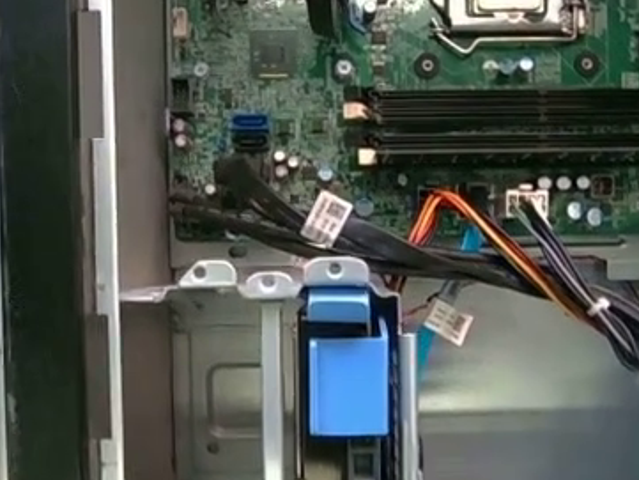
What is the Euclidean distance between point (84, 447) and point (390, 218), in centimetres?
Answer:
Roughly 18.9 centimetres.
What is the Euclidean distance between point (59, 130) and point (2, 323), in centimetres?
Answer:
Roughly 4.9 centimetres.
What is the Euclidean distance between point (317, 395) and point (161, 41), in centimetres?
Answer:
Roughly 20.8 centimetres.
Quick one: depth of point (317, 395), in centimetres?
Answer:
About 18.5 centimetres from the camera.
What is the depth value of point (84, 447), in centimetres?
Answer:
Maybe 17.4 centimetres.
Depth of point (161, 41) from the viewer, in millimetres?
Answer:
The camera is 330 millimetres from point (161, 41).
